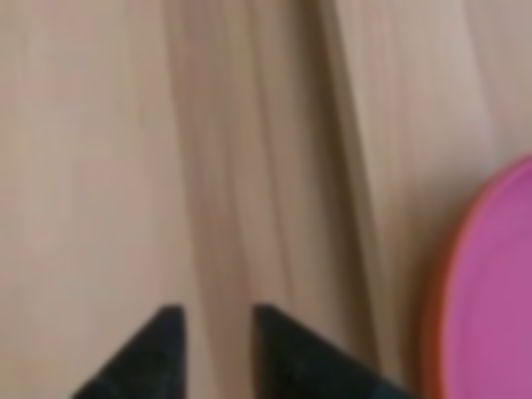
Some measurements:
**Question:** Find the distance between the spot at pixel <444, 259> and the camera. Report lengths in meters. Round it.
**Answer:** roughly 0.26 m

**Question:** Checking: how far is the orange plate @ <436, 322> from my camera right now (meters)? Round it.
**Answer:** roughly 0.25 m

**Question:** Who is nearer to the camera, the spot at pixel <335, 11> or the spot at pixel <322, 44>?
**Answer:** the spot at pixel <335, 11>

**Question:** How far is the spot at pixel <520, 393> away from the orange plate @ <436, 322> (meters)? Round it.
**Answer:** roughly 0.08 m

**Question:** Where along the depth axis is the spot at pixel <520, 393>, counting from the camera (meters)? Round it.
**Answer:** roughly 0.29 m

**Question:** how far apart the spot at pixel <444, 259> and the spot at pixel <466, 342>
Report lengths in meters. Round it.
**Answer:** roughly 0.04 m

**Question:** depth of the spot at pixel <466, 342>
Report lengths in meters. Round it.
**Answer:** roughly 0.27 m

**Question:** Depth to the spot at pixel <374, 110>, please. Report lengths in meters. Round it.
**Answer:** roughly 0.28 m

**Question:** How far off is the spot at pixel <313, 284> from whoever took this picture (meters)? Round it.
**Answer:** roughly 0.30 m

